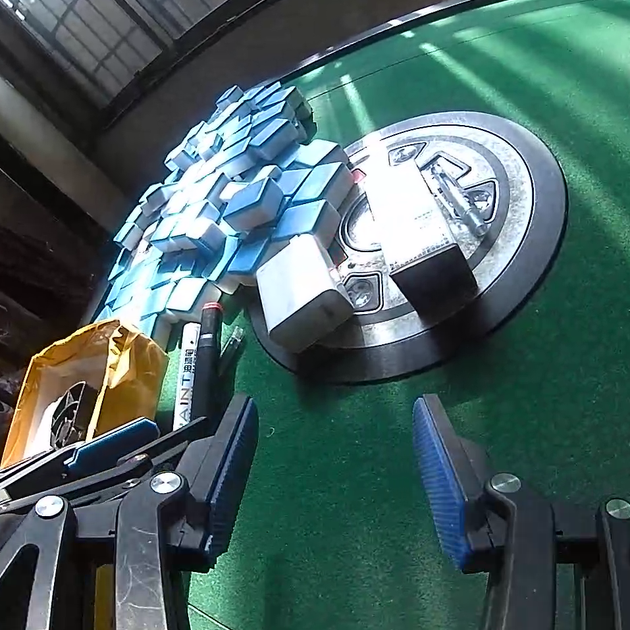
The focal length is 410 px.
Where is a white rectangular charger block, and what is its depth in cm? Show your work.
Position in the image: (307, 302)
Edges: (264, 312), (336, 272)
Size in the image = √((336 − 264)² + (312 − 272)²) = 82 px
Actual size ≈ 4.6 cm
Depth = focal length × actual size ÷ size in the image = 410 × 4.6 ÷ 82 = 23.0 cm
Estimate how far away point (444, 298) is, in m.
0.195
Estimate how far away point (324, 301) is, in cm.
21.4
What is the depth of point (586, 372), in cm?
14.0
